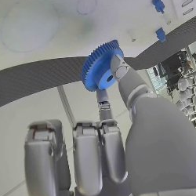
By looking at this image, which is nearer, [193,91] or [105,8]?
[105,8]

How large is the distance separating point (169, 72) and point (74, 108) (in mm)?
1368

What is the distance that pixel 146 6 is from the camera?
0.132 meters

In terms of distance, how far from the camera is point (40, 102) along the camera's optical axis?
2.806 ft

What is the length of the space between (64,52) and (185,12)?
247mm

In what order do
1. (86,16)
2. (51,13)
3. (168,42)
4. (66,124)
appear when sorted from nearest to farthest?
(51,13) → (86,16) → (168,42) → (66,124)

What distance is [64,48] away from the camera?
0.491 feet

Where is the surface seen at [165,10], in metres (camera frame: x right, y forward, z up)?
(0.110, 0.143, 0.134)

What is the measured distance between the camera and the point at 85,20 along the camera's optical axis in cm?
12.1

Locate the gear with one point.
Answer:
(101,68)

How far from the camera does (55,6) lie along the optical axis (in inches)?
3.24

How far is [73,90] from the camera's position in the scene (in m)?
0.977

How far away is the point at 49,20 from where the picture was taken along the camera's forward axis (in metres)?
0.092

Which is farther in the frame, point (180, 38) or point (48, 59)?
point (180, 38)

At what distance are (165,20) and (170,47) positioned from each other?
240mm

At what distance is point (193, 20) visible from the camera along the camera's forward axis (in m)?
0.191

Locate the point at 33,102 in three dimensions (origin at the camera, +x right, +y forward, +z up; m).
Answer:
(-0.544, 0.830, -0.018)
